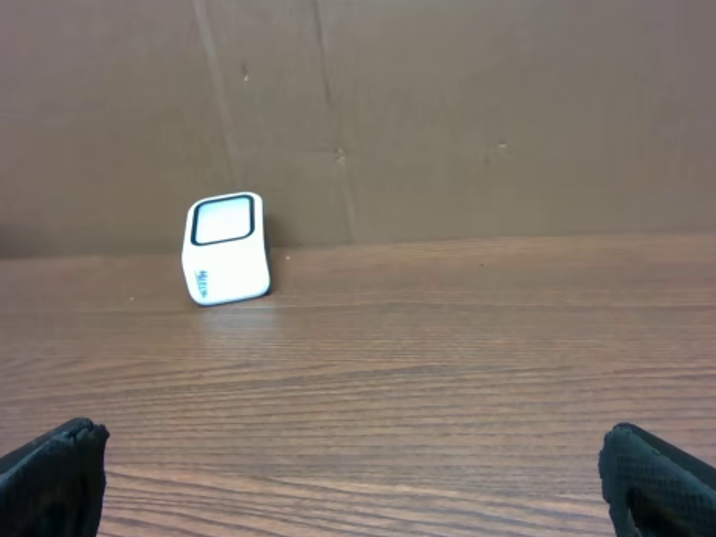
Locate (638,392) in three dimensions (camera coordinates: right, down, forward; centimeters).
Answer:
(19.9, 8.8, 34.6)

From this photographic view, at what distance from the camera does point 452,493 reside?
29.5cm

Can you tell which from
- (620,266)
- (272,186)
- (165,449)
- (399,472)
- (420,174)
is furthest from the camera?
(272,186)

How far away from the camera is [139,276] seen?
0.657m

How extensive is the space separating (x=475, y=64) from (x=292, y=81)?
0.211 meters

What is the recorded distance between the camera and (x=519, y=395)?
36.0 cm

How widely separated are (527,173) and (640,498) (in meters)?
0.532

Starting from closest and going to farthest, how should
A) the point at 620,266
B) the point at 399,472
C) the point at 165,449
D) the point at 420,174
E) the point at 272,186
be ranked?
1. the point at 399,472
2. the point at 165,449
3. the point at 620,266
4. the point at 420,174
5. the point at 272,186

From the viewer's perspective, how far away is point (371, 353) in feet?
1.424

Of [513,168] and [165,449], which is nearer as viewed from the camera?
[165,449]

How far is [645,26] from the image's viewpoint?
479 mm

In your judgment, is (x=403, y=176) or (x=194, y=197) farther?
(x=194, y=197)

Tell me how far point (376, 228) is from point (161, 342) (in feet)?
0.967

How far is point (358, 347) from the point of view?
444mm

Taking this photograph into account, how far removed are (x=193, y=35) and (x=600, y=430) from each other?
582mm

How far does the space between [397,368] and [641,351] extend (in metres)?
0.193

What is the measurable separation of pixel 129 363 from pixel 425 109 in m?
0.411

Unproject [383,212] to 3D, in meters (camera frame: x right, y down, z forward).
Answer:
(0.034, -0.071, 0.633)

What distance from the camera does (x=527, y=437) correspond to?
1.067 ft

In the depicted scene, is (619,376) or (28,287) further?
(28,287)

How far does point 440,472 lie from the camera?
0.310 m

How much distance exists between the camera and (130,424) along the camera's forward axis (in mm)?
390

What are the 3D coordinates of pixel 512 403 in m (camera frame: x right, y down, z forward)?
(0.111, 0.097, 0.354)
